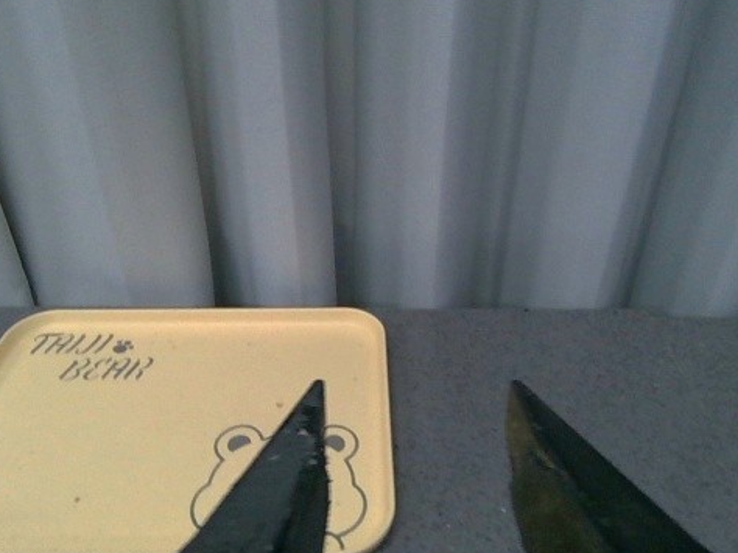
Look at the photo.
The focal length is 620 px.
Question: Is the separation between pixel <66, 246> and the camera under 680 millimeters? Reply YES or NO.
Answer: YES

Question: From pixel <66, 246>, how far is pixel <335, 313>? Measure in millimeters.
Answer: ~242 millimeters

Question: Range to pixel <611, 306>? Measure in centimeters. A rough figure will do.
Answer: ~58 centimeters

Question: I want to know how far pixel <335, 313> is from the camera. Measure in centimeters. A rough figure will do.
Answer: ~54 centimeters

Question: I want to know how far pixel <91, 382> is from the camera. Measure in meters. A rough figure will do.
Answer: ~0.48 meters

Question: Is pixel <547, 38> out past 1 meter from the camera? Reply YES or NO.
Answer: NO

